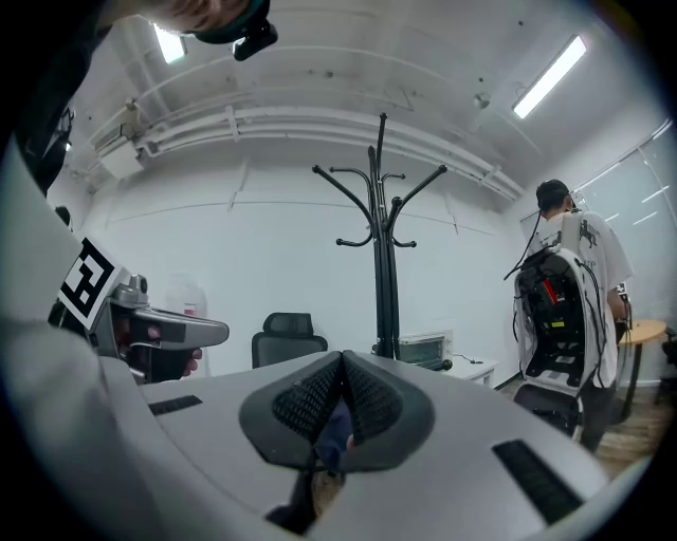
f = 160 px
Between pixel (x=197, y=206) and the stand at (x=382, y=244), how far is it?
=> That's roughly 1.98m.
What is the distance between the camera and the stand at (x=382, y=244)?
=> Close to 0.39m.
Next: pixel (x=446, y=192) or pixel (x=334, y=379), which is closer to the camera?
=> Going with pixel (x=334, y=379).
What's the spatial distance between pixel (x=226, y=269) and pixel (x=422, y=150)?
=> Best guess: 2.31m.
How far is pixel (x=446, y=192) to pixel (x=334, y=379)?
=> I get 2.69m.
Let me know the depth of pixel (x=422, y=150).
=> That's 1.40m.
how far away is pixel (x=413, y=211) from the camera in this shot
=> Depth: 1.68m.
